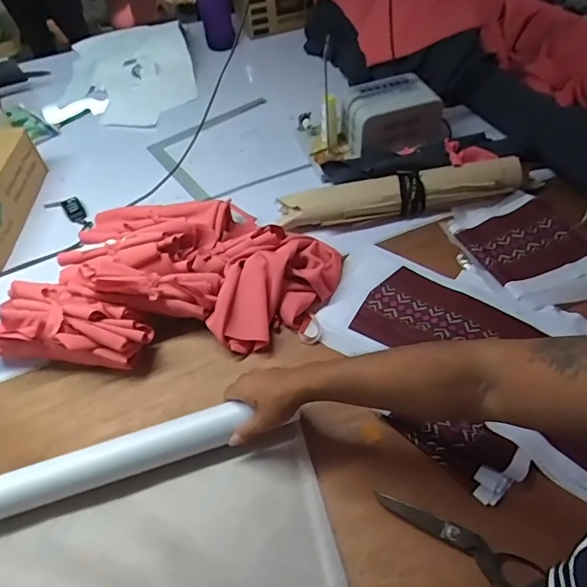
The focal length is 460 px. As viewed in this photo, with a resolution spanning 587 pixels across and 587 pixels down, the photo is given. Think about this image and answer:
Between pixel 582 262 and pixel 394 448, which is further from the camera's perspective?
pixel 582 262

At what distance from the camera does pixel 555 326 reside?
2.331 ft

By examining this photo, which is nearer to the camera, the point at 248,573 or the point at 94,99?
the point at 248,573

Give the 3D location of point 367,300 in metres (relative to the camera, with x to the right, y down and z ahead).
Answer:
(0.128, 0.012, 0.789)

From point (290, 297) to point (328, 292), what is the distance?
6.9 cm

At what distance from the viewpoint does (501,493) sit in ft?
1.88

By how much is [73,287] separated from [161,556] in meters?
0.42

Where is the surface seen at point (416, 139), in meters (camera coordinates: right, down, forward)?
(0.271, -0.337, 1.003)

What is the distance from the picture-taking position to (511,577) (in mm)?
513

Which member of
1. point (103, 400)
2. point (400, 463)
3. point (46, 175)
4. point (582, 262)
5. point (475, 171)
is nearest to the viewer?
point (400, 463)

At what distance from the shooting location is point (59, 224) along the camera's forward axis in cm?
98.5

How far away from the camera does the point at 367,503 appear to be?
0.58 m

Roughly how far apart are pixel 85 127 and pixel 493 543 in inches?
50.78

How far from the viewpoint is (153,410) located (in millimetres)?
699

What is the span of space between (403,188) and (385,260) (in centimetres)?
15.4

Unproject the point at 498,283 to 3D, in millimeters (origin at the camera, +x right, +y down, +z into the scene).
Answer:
(349, -17, 776)

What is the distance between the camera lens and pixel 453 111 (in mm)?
1131

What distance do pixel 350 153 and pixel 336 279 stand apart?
0.34 m

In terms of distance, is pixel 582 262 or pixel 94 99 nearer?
pixel 582 262

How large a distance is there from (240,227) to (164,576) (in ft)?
1.98

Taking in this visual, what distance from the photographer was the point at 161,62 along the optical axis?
1.34 meters

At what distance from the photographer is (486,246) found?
33.08 inches

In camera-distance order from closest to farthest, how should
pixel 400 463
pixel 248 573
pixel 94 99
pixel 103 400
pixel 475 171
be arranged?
pixel 248 573 < pixel 400 463 < pixel 103 400 < pixel 475 171 < pixel 94 99
